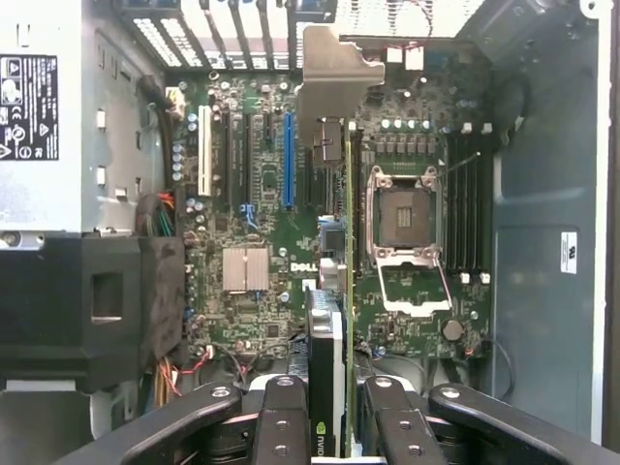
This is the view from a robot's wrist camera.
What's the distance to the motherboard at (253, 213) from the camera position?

Around 0.380 m.

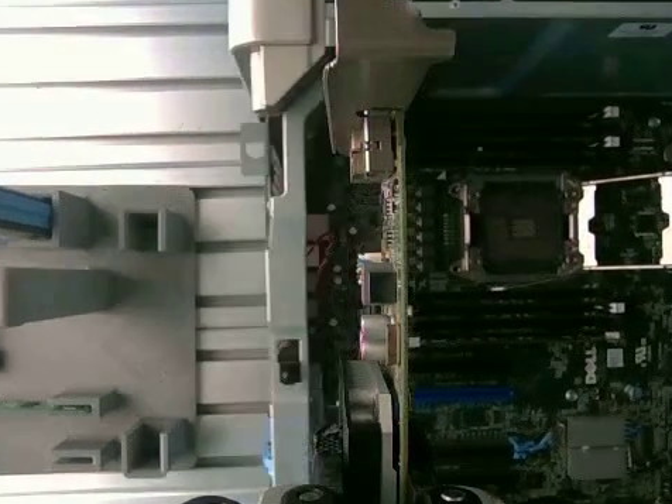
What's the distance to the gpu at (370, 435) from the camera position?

Around 0.128 m.

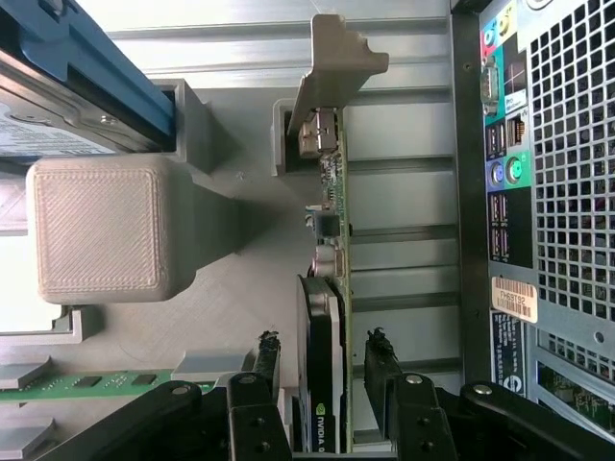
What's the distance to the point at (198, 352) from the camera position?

Around 0.213 m.

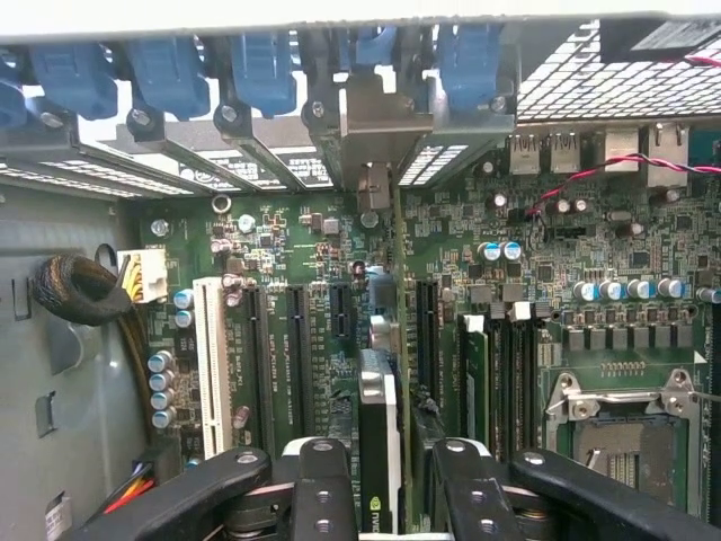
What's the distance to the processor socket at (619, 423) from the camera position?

Around 0.215 m.

